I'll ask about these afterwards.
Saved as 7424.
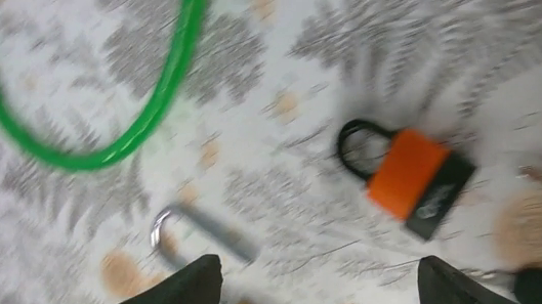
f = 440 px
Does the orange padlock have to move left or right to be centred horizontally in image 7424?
left

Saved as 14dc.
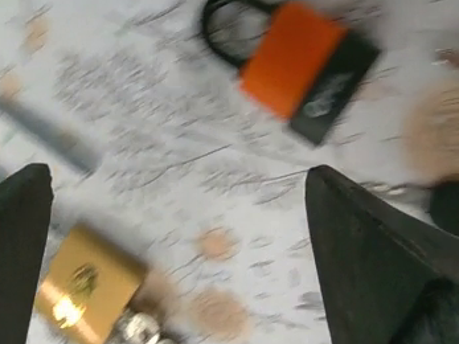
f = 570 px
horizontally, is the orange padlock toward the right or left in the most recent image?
right

